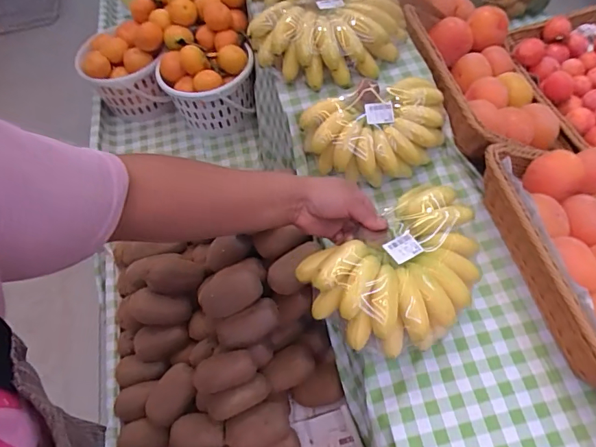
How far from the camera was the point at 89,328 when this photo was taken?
149.5 centimetres

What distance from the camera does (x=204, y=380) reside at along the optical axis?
56.3 centimetres

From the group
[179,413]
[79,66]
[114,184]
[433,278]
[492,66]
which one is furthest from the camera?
[79,66]

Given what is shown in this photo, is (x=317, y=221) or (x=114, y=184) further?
(x=317, y=221)

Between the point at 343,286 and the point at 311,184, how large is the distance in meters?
0.117

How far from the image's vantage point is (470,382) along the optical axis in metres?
0.488

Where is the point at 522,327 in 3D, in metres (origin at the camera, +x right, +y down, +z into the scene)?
(0.264, 0.122, 0.513)

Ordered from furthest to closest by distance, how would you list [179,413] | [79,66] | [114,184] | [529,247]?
1. [79,66]
2. [179,413]
3. [529,247]
4. [114,184]

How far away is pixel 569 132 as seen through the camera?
646 millimetres

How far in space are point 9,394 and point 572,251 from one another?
52.5 centimetres

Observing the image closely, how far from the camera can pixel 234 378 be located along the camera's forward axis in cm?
56.6

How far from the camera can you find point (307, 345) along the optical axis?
649 millimetres

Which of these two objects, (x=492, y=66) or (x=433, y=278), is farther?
(x=492, y=66)

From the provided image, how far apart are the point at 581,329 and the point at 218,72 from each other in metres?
0.608

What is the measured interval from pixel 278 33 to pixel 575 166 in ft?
1.377

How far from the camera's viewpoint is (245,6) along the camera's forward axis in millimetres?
720

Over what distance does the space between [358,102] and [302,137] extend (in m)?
0.091

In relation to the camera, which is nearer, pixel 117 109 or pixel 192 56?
pixel 192 56

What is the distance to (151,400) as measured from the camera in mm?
641

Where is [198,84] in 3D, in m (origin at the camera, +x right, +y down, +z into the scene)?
(-0.158, -0.222, 0.728)

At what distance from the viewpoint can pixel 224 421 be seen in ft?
1.930

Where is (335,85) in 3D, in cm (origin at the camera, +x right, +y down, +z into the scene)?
(5.3, -19.3, 62.6)

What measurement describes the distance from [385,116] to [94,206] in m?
0.379
